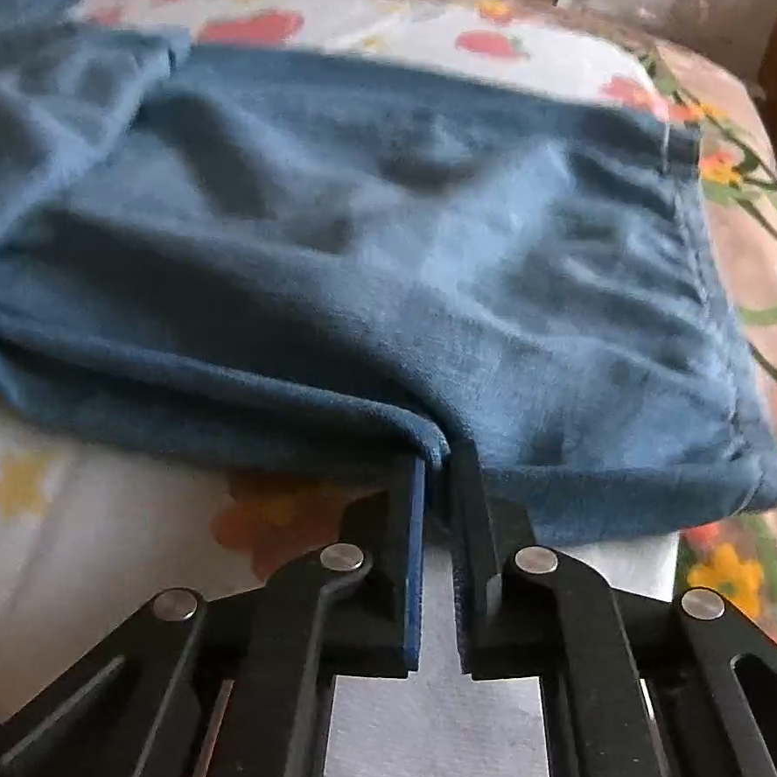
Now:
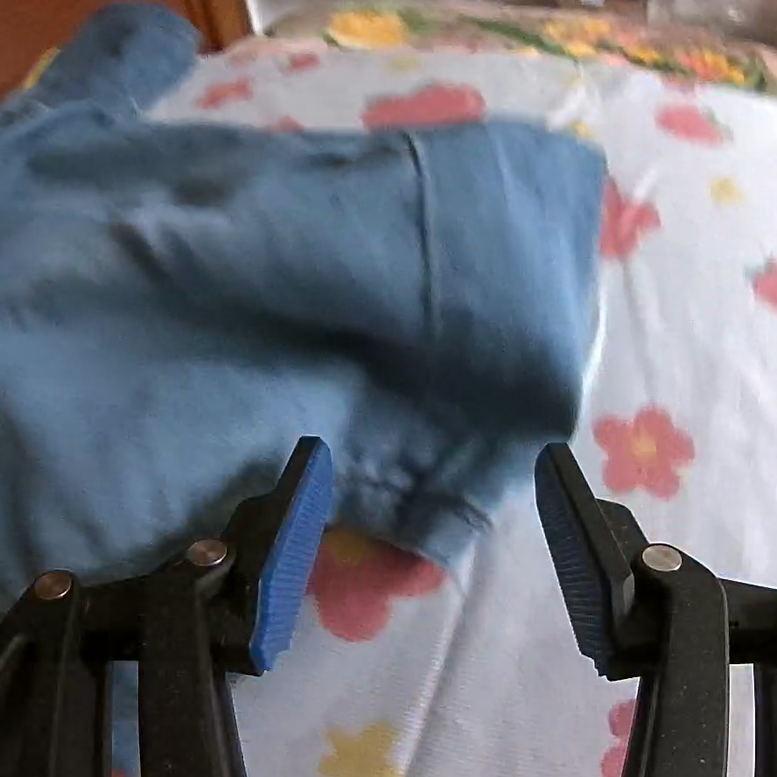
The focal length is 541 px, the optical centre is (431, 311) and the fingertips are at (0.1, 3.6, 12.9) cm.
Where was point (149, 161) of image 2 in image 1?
[10, 51]
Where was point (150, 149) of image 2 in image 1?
[12, 41]
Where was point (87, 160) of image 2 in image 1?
out of view
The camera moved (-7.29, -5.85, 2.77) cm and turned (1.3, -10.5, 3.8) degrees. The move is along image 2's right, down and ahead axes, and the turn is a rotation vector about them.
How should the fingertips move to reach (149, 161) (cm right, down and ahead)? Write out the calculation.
Same point in image 1: (10, 51)
Lens distortion: too large to triangulate
Depth by eye ≈ 24.0 cm
Right of the camera ≈ -14.3 cm
Down from the camera ≈ -7.6 cm
Offset = (right, down, depth) - fingertips = (-14.3, -7.6, 24.0) - (0.1, 3.6, 12.9) = (-14.4, -11.2, 11.1) cm
If I closed now, would that point be between the fingertips? no
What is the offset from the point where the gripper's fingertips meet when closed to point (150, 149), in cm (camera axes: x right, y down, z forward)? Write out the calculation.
Same point in image 1: (12, 41)
Lens distortion: too large to triangulate
Depth by eye ≈ 24.1 cm
Right of the camera ≈ -14.4 cm
Down from the camera ≈ -8.3 cm
Offset = (right, down, depth) - fingertips = (-14.4, -8.3, 24.1) - (0.1, 3.6, 12.9) = (-14.5, -11.9, 11.2) cm
If I closed now, would that point be between the fingertips? no
